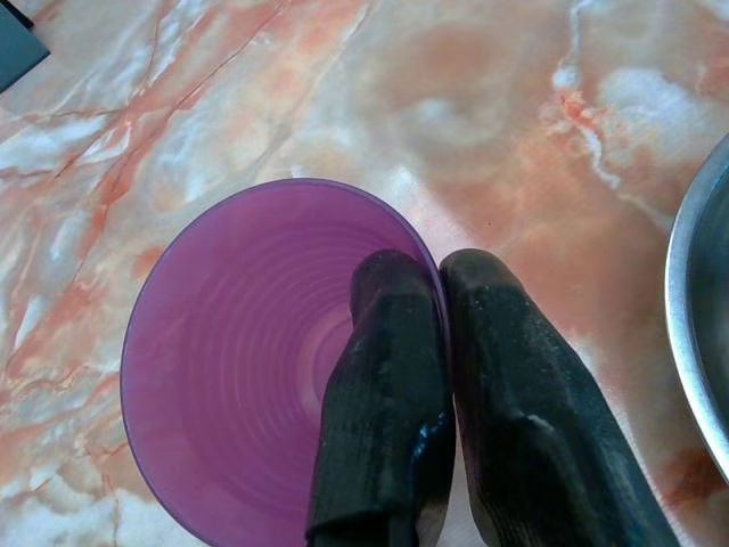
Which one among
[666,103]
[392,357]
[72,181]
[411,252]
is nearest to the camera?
[392,357]

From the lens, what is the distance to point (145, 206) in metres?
0.258

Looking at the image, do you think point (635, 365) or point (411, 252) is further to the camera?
point (635, 365)

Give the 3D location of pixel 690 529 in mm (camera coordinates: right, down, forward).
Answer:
(91, 71, 125)

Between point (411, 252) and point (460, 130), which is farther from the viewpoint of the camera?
point (460, 130)

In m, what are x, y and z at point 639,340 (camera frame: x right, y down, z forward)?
(0.093, 0.024, 0.150)

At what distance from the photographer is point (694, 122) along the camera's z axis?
0.182 metres

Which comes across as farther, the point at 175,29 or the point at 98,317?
the point at 175,29

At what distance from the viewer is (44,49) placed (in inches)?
14.24

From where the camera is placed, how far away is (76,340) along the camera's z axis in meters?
0.229

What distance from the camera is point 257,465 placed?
0.124m

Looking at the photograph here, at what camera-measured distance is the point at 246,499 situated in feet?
0.359

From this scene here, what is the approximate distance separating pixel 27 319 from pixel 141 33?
0.223 meters

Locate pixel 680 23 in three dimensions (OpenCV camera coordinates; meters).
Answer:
(0.147, -0.112, 0.205)

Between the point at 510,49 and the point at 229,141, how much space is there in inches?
6.23

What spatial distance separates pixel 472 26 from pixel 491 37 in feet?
0.048

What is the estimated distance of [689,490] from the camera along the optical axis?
128 millimetres

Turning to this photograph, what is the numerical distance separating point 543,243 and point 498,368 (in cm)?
13.1

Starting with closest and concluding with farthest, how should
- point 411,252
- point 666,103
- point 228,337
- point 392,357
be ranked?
point 392,357 < point 411,252 < point 228,337 < point 666,103

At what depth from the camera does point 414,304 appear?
0.071 meters

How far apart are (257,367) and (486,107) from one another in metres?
0.159

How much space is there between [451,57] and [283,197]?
16.3 cm

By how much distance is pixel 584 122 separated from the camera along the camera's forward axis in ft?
0.646
